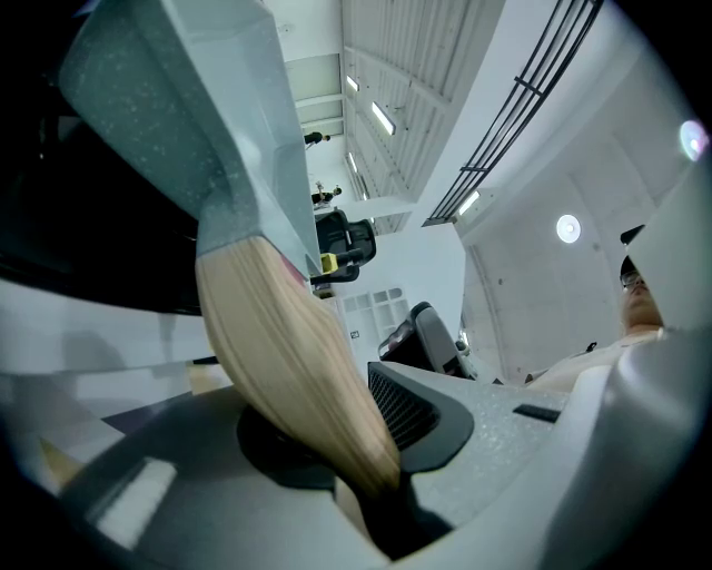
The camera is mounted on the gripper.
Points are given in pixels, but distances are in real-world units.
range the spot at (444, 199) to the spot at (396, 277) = 5.7 ft
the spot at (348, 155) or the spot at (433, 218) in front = the spot at (433, 218)
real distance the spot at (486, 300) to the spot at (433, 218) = 8.7 ft
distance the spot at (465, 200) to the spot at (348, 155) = 10.5 ft
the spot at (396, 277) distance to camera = 10.3 ft
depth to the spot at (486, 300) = 12.6 ft
